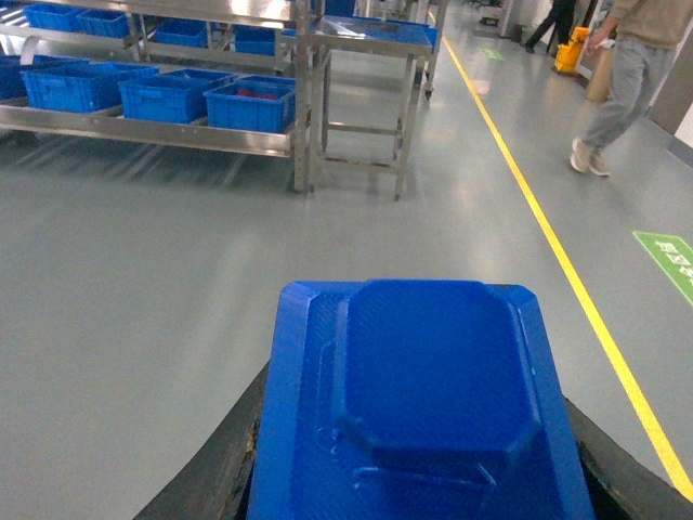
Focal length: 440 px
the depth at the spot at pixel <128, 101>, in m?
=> Around 1.991 m
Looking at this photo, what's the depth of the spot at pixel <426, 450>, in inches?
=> Around 2.4 in
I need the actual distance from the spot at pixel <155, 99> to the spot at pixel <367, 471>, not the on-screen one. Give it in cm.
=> Around 227.2 cm
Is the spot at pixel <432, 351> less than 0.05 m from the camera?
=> Nope
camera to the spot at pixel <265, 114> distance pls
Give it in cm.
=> Around 196.1 cm
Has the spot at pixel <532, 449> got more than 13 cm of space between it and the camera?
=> Nope
